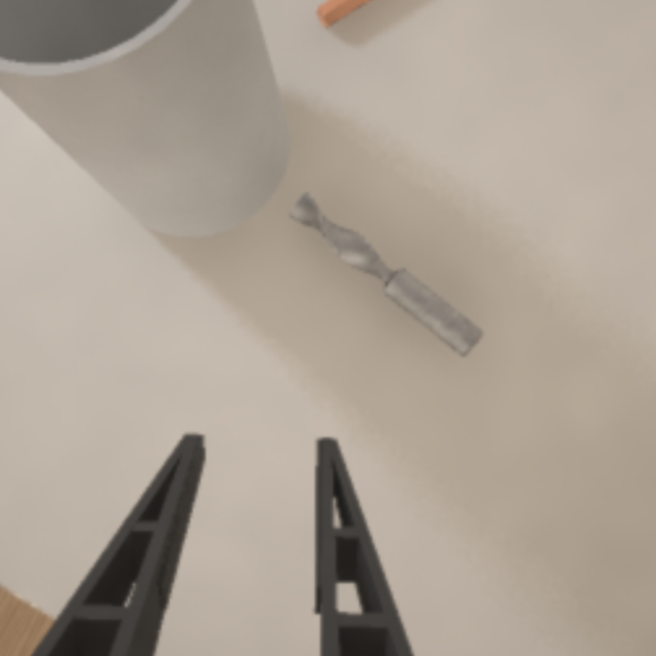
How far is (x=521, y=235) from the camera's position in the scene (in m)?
0.239

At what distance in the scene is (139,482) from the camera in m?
0.232

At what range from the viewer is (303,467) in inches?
9.00

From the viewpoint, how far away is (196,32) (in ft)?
0.492

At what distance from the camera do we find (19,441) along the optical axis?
0.787 ft

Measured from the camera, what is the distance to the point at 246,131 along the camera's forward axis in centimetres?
20.1

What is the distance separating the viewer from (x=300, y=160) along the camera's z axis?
0.832 ft

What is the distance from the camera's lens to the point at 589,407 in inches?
8.83

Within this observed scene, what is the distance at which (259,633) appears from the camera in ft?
0.716
